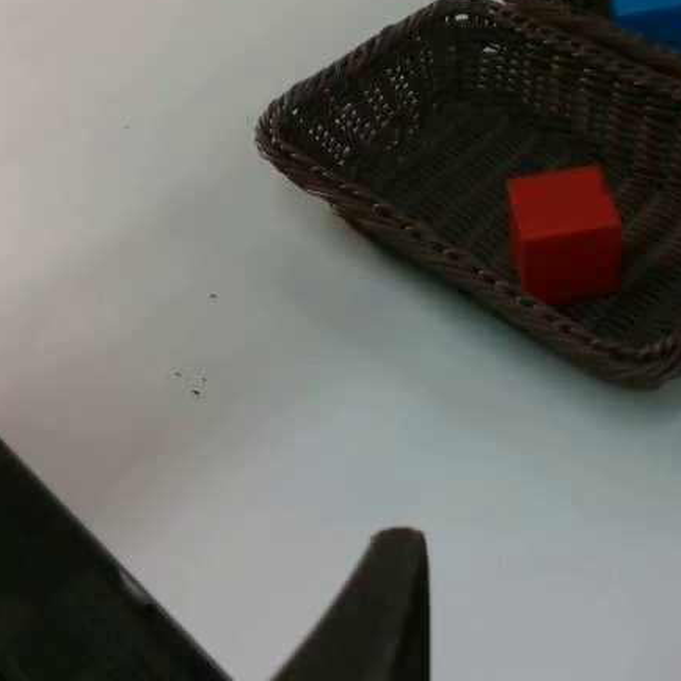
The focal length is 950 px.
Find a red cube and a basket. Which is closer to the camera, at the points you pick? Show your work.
Red cube: pixel (562, 214), depth ≈ 48.3 cm
Basket: pixel (468, 96), depth ≈ 63.3 cm
Depths: 48.3 < 63.3
Answer: red cube
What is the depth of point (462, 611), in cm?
41.4
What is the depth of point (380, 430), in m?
0.48
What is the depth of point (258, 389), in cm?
49.9
